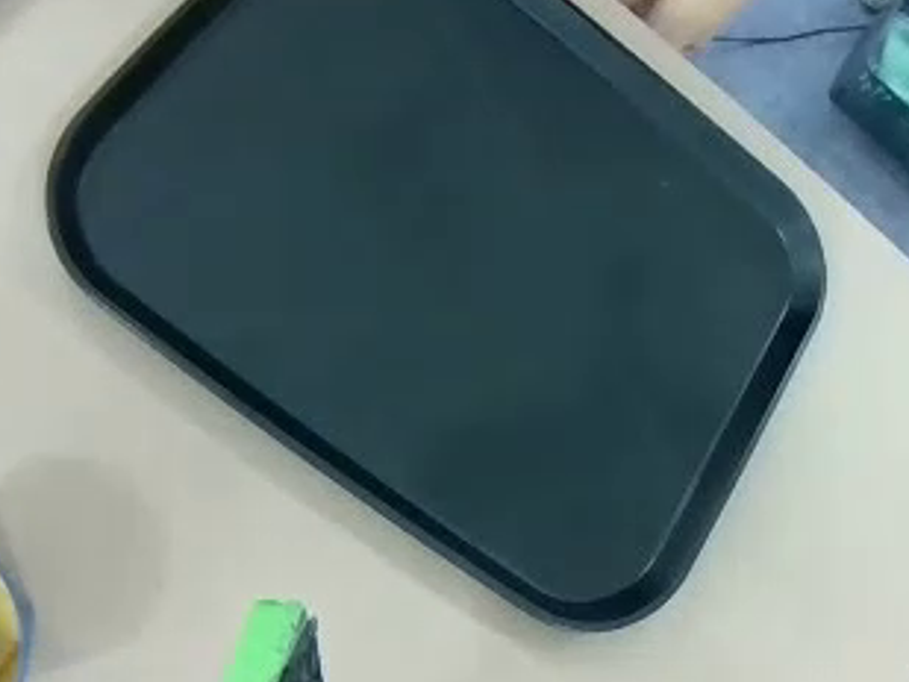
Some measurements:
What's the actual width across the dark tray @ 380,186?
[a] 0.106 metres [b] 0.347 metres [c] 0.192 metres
b

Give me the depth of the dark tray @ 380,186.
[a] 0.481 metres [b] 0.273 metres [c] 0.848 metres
a

